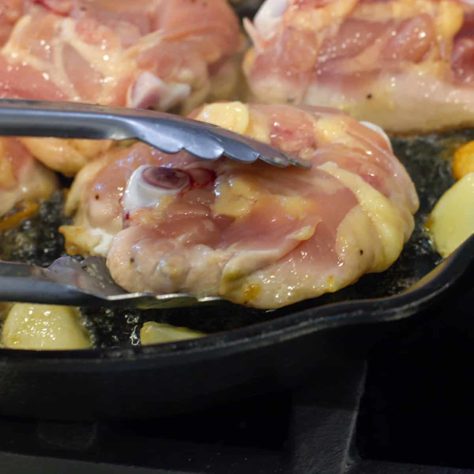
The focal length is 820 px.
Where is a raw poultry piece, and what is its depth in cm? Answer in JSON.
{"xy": [249, 210], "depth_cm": 27.6}
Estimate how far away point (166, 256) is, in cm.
26.4
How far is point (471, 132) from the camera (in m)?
0.350
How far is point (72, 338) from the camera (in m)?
0.282
